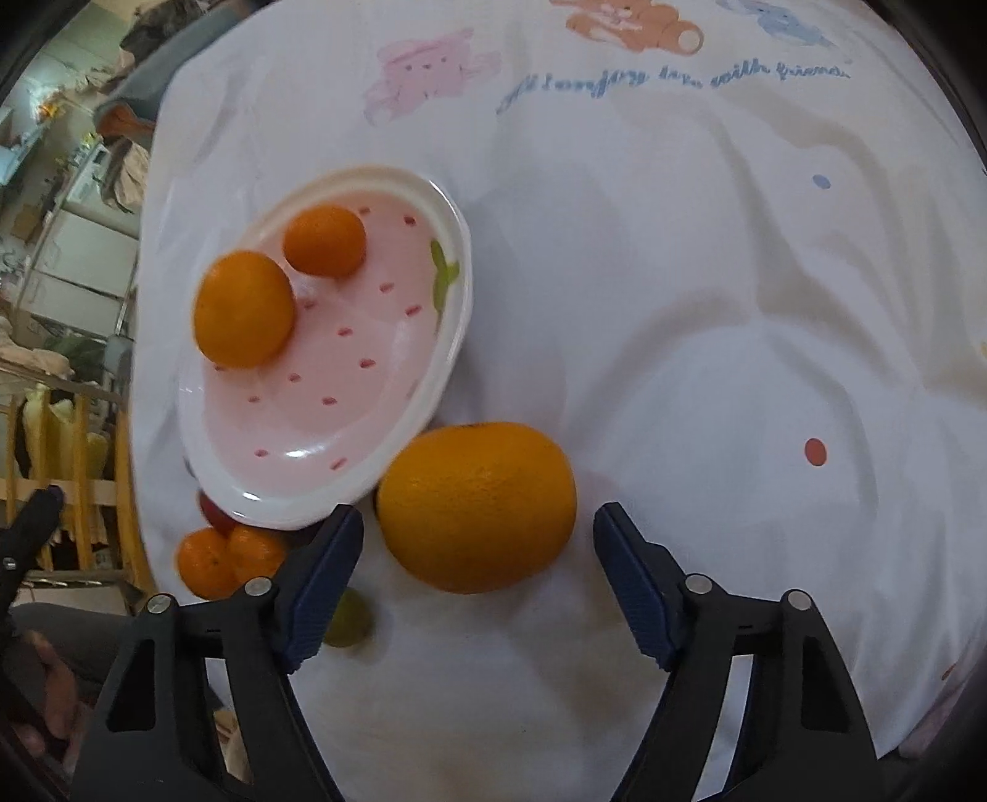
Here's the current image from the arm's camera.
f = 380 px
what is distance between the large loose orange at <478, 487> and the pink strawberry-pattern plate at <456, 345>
2.2 inches
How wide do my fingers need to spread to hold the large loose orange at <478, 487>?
2.4 inches
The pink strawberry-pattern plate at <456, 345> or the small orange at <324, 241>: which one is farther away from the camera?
The small orange
